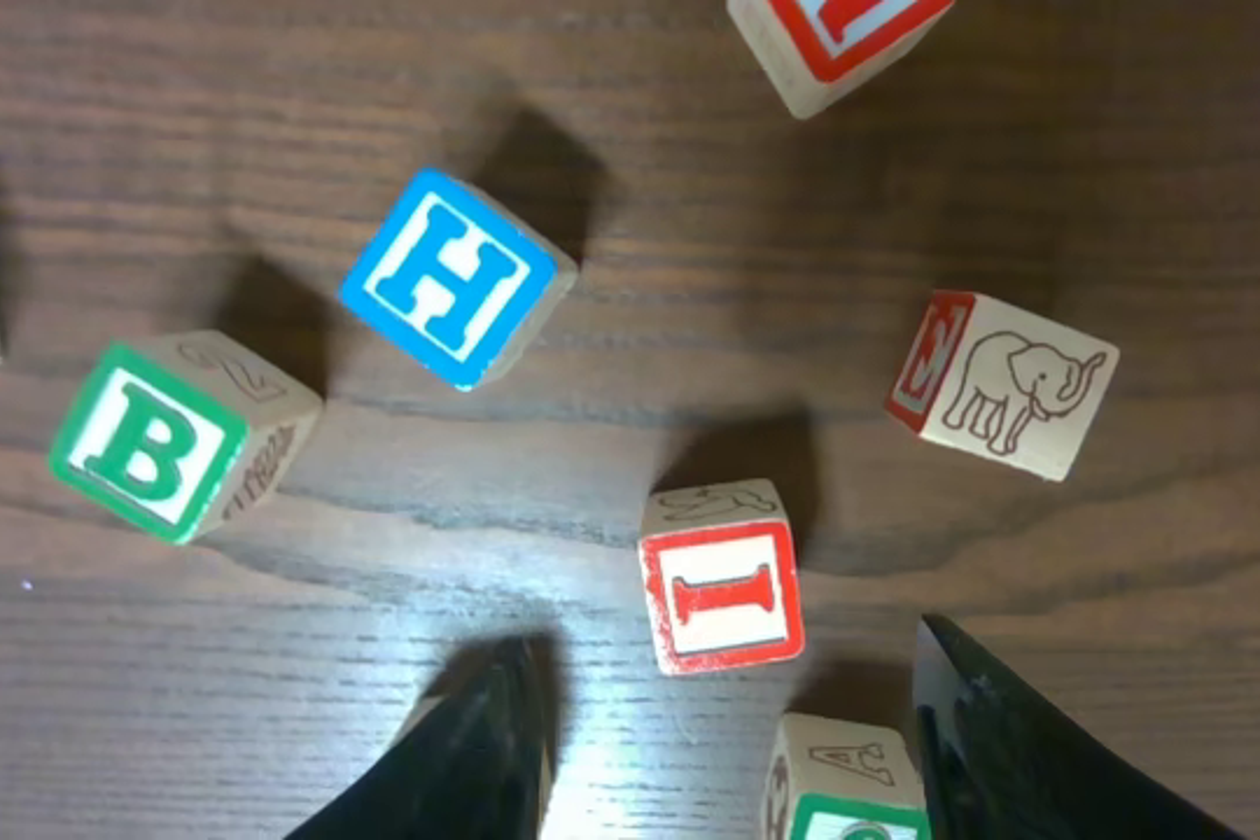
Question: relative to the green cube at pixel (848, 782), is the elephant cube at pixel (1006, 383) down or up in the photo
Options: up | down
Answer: up

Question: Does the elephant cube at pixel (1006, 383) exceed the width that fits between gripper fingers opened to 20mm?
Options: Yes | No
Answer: Yes

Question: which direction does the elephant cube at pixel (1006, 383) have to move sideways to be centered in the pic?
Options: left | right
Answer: left

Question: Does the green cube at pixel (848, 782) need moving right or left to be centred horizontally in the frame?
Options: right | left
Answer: left

